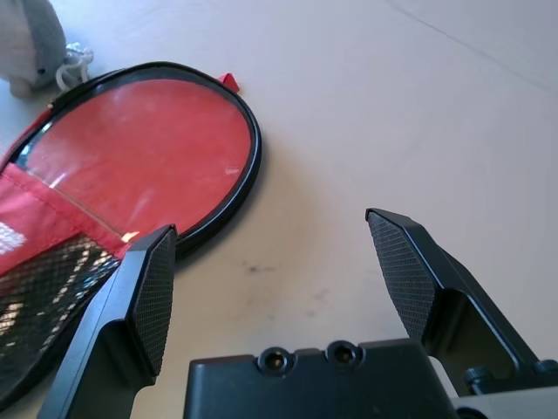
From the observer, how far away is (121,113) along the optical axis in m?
0.270

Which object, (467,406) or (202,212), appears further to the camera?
(202,212)

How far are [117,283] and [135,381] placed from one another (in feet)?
0.082

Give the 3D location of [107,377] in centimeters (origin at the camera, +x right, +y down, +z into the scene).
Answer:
(-3.6, 3.7, 7.4)

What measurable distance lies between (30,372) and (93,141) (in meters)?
0.158

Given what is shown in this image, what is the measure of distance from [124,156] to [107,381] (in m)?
0.209

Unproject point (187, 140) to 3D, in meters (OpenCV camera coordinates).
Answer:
(-0.066, -0.052, 0.261)

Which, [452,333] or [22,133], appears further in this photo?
[22,133]

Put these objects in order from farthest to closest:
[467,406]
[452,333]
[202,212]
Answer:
[202,212]
[452,333]
[467,406]

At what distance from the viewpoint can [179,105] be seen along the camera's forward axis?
10.85 inches

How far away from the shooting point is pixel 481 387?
66 millimetres

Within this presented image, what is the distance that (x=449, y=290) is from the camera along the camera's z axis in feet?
0.268

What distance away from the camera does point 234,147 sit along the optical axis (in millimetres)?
258

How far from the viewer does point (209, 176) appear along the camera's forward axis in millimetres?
247

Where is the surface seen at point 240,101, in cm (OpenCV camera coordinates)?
(-2.7, -8.5, 27.0)

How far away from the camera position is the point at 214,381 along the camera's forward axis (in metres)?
0.060

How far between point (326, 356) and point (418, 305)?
4.2cm

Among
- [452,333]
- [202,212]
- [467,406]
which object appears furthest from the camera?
[202,212]

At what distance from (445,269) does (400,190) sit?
7.21 inches

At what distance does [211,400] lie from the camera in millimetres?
58

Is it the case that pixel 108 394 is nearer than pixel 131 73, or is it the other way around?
pixel 108 394

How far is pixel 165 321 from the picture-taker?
0.101 meters

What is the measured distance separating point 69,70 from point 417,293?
33.2 centimetres
